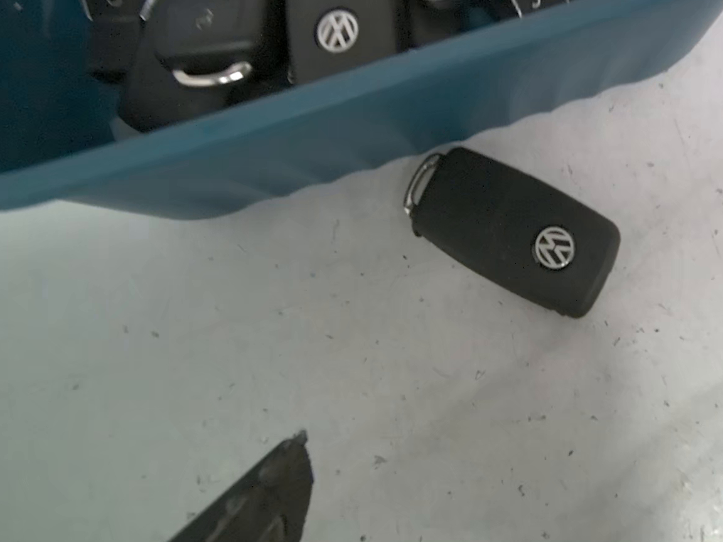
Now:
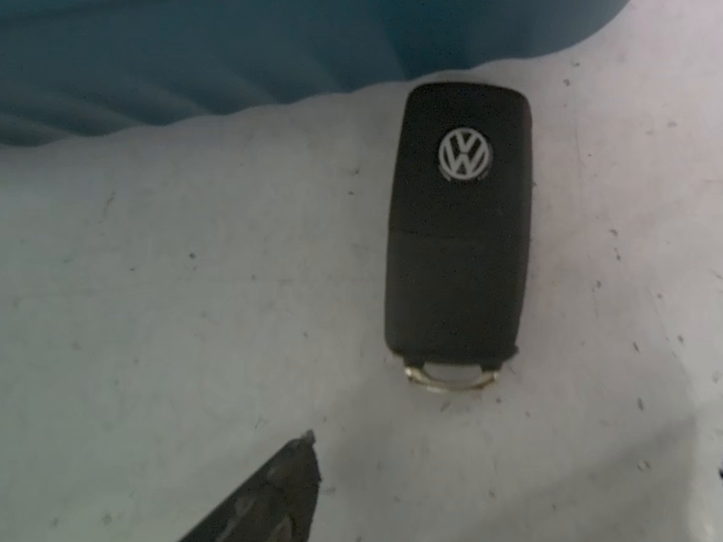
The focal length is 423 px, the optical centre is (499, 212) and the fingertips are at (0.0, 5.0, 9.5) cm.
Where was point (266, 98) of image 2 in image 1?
[448, 138]
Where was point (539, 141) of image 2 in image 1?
[648, 132]
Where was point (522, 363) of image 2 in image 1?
[667, 298]
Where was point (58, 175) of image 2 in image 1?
[295, 214]
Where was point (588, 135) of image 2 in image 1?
[685, 122]
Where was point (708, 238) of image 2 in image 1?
out of view
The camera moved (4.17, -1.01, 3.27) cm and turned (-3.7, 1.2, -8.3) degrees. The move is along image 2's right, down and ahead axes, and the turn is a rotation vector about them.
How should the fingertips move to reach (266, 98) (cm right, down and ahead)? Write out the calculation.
Match in image 1: (448, 138)
Lens distortion: small
Without the rotation = (448, 138) rotated by (3.7, -1.2, 8.3) degrees = (452, 102)
Parallax in x = 452 - 266 = 186 px
Pixels from centre = 452 - 499 = -47 px
Depth = (focal length · move right - pixels from centre · move ahead) / parallax = (423 · 4.17 - (-47) · 3.27) / 186 = (1763.91 - (-153.69)) / 186 = 1917.6 / 186 = 10.3 cm
Right of the camera ≈ -5.7 cm
Down from the camera ≈ -2.6 cm
Offset = (right, down, depth) - fingertips = (-5.7, -2.6, 10.3) - (0.0, 5.0, 9.5) = (-5.7, -7.6, 0.8) cm
Between the fingers? no
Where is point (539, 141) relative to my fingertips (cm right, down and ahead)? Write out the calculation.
Match in image 1: (648, 132)
Lens distortion: small
Without the rotation = (648, 132) rotated by (3.7, -1.2, 8.3) degrees = (652, 126)
Parallax in x = 652 - 539 = 113 px
Pixels from centre = 652 - 499 = 153 px
Depth = (focal length · move right - pixels from centre · move ahead) / parallax = (423 · 4.17 - 153 · 3.27) / 113 = (1763.91 - 500.31) / 113 = 1263.6 / 113 = 11.2 cm
Right of the camera = (x - centre x) · depth / focal length = (539 - 499) · 11.2 / 423 = 1.1 cm
Down from the camera = (y - centre y) · depth / focal length = (141 - 212) · 11.2 / 423 = -1.9 cm
Offset = (right, down, depth) - fingertips = (1.1, -1.9, 11.2) - (0.0, 5.0, 9.5) = (1.1, -6.9, 1.7) cm
Between the fingers? no
